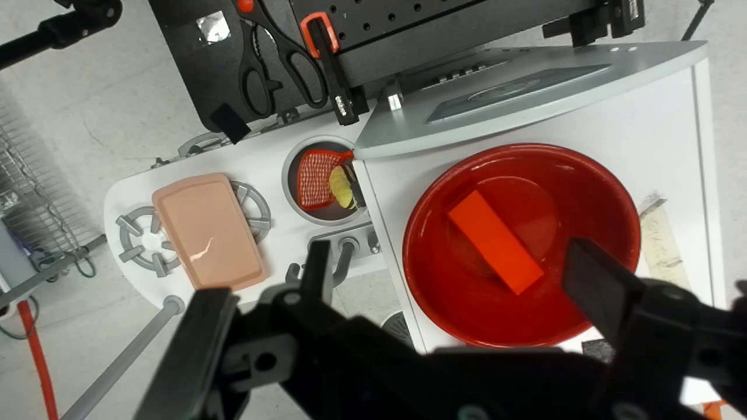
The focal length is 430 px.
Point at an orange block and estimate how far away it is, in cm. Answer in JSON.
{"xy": [473, 216], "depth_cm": 32.7}
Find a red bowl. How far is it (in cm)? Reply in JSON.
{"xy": [558, 199], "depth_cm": 33.1}
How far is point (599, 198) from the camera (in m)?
0.30
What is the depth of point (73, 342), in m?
1.56
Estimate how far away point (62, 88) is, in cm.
121.6
